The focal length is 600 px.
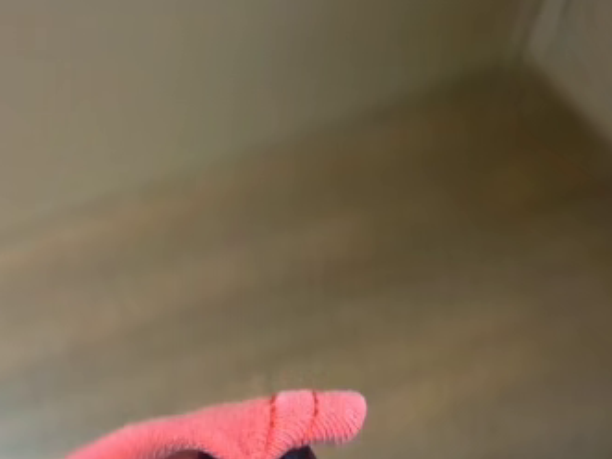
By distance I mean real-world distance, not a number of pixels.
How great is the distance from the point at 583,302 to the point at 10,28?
610 millimetres

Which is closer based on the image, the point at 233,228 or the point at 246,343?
the point at 246,343

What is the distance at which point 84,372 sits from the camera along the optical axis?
626mm

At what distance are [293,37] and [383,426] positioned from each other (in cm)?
40.7

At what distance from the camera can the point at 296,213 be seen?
724 millimetres

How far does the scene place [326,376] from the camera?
601mm

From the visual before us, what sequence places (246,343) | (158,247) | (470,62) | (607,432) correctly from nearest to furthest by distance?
(607,432) → (246,343) → (158,247) → (470,62)

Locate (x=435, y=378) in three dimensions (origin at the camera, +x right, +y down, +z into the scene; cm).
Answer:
(12.4, 14.4, 59.0)

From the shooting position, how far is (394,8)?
66.3cm

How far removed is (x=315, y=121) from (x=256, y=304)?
0.827 ft

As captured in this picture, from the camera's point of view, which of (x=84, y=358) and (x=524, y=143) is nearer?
(x=84, y=358)

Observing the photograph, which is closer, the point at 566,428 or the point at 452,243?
the point at 566,428

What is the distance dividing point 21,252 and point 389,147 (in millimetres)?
483

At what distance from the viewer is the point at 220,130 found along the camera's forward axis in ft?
2.349

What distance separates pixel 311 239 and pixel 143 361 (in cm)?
23.2

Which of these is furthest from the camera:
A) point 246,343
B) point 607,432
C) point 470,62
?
point 470,62

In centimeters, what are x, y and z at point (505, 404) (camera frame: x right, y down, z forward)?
(18.5, 16.3, 57.0)

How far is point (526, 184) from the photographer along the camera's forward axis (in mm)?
719

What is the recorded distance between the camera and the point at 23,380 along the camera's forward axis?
2.053 ft

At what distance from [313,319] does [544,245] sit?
0.264 meters

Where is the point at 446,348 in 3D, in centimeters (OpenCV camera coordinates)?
(13.9, 11.9, 60.7)

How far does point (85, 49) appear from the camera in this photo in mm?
562

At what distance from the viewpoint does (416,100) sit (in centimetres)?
80.3
